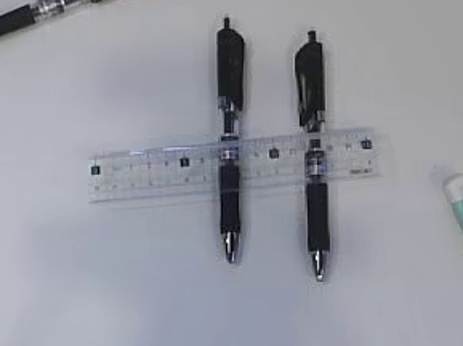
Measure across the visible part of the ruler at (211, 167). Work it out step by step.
True size ≈ 16.2 cm
Opposite edges: (90, 180), (377, 151)
Apparent size = √((377 − 90)² + (180 − 151)²) = 288 px
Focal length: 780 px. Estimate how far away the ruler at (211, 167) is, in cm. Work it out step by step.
Depth = focal length × true size ÷ apparent size = 780 × 16.2 ÷ 288 = 43.9 cm
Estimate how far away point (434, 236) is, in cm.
42.6
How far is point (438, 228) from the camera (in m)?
0.427
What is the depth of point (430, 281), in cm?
42.0
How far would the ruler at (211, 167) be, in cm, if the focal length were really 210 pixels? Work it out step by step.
Depth = focal length × true size ÷ apparent size = 210 × 16.2 ÷ 288 = 11.8 cm
